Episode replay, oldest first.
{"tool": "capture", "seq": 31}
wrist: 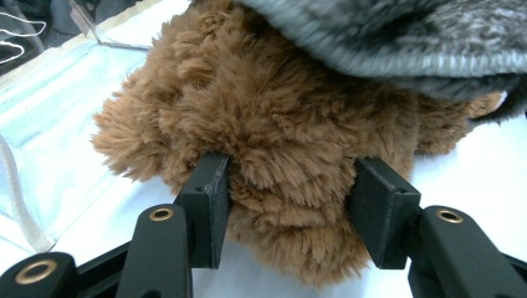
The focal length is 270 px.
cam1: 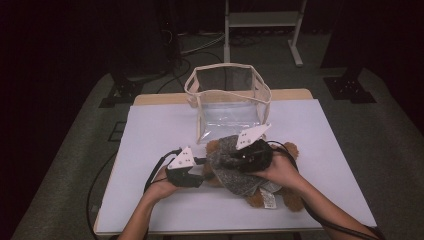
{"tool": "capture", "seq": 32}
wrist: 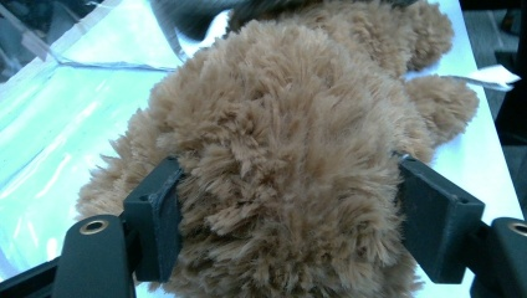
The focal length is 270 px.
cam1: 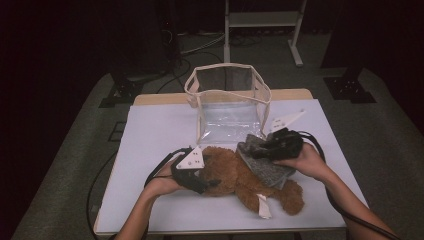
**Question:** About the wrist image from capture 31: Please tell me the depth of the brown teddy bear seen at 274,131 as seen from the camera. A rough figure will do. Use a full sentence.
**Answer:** Looking through the camera, the brown teddy bear seen at 274,131 is about 84 millimetres away.

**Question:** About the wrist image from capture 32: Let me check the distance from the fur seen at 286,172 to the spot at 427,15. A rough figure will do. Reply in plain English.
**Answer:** Straight-line distance, the fur seen at 286,172 to the spot at 427,15: 247 millimetres.

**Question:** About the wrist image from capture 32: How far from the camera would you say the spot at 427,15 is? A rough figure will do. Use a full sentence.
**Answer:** In camera coordinates, the spot at 427,15 has a depth of 236 millimetres.

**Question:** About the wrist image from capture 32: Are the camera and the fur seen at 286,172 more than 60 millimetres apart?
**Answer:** yes

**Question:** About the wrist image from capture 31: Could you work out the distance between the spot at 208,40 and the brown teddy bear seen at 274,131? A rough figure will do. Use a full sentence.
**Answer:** Measured in 3D, the distance from the spot at 208,40 to the brown teddy bear seen at 274,131 is 38 millimetres.

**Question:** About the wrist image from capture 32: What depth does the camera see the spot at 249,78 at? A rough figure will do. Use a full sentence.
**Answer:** The spot at 249,78 sits 85 millimetres from the camera.

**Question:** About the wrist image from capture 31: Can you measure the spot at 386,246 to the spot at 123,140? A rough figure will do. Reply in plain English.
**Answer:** Straight-line distance, the spot at 386,246 to the spot at 123,140: 109 millimetres.

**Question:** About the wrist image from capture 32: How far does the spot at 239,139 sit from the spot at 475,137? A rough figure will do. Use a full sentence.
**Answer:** Measured in 3D, the distance from the spot at 475,137 to the spot at 239,139 is 216 millimetres.

